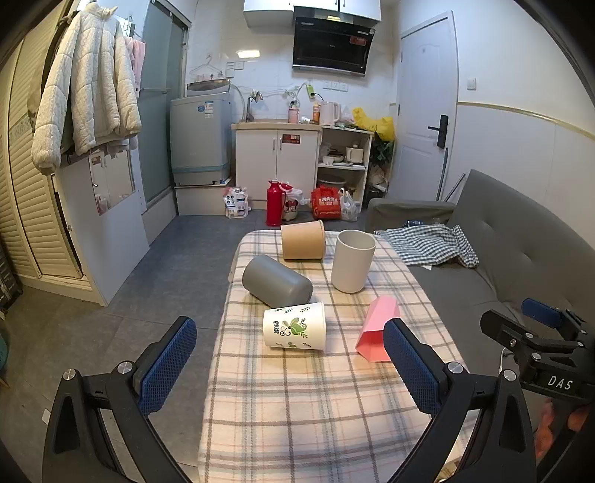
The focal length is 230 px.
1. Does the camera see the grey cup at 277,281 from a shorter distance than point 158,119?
Yes
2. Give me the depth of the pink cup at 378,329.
It's roughly 27.6 centimetres from the lens.
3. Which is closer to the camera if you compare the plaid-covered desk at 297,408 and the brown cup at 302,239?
the plaid-covered desk
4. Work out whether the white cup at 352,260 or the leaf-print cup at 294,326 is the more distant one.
Farther: the white cup
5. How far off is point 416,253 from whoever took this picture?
That's 91.4 centimetres.
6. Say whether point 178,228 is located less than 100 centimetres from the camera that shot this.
No
